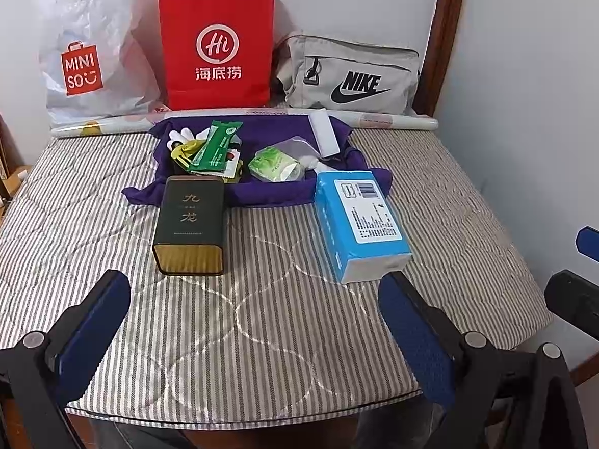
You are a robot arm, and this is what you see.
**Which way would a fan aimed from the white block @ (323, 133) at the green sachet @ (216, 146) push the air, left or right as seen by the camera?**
left

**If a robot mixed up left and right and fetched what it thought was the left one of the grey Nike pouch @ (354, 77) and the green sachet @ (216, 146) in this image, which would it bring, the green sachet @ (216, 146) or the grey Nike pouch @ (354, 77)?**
the grey Nike pouch

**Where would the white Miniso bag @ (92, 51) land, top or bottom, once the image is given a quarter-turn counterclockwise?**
bottom

